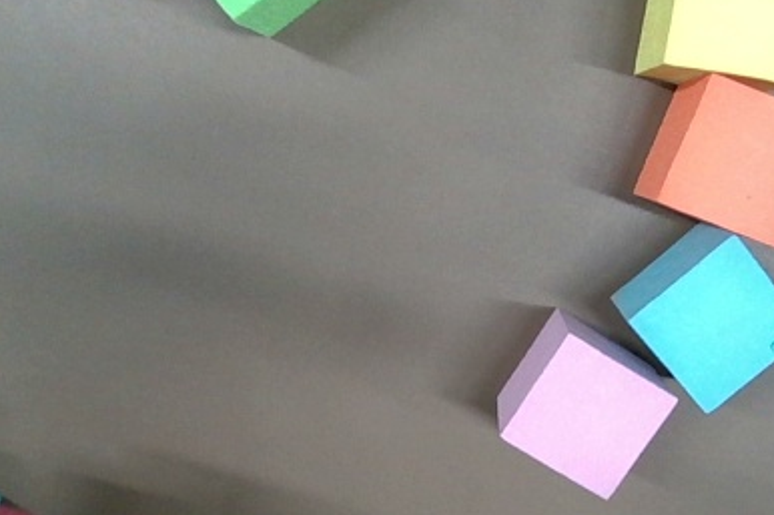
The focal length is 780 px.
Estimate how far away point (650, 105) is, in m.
0.39
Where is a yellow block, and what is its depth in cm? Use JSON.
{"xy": [740, 3], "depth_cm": 32.3}
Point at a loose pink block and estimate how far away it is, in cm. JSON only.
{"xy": [586, 405], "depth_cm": 35.5}
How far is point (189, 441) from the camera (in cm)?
42.4
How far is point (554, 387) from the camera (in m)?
0.35
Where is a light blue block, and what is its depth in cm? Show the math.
Pixel: (710, 317)
Endpoints: (663, 254), (756, 374)
Span in the image = √((756 - 663)² + (374 - 254)²) = 152 px
True span ≈ 7.4 cm
Distance from the camera = focal length · true span / span in the image = 780 · 7.4 / 152 = 38.0 cm
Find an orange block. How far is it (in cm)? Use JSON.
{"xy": [736, 159], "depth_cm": 33.6}
